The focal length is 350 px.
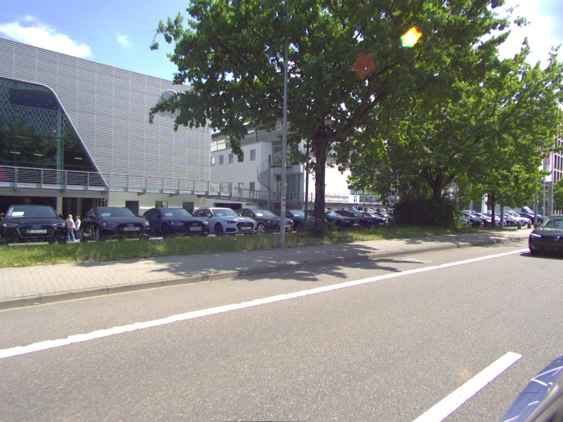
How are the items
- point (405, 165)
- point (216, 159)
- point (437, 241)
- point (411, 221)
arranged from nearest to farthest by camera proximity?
1. point (437, 241)
2. point (405, 165)
3. point (411, 221)
4. point (216, 159)

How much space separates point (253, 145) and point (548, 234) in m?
33.9

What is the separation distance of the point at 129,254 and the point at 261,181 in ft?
110

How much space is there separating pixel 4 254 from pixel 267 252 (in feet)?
21.6

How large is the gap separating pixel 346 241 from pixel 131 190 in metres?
18.4

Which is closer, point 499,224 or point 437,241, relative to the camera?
point 437,241

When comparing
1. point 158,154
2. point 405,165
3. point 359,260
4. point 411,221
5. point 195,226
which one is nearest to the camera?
point 359,260

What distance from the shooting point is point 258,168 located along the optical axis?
42339 millimetres

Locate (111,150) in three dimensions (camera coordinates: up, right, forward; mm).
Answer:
(4469, -13143, 26220)

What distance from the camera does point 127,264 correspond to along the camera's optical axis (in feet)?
25.6

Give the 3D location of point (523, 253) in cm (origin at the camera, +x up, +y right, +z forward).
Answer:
(-151, 893, 1345)

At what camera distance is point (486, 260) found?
11.2 m

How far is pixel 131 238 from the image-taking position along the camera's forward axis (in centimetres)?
1061

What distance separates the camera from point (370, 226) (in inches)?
746

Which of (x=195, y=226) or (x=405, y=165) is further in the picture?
(x=405, y=165)

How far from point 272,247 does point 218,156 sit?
1562 inches

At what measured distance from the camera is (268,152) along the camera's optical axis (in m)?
42.5

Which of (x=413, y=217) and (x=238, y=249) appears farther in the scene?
(x=413, y=217)

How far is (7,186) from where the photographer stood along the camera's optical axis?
820 inches

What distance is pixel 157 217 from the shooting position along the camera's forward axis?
14.4m

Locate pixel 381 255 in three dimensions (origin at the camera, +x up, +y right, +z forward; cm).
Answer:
(-138, 319, 1144)

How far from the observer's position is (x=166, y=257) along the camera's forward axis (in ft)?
29.2

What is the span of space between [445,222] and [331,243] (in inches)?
515
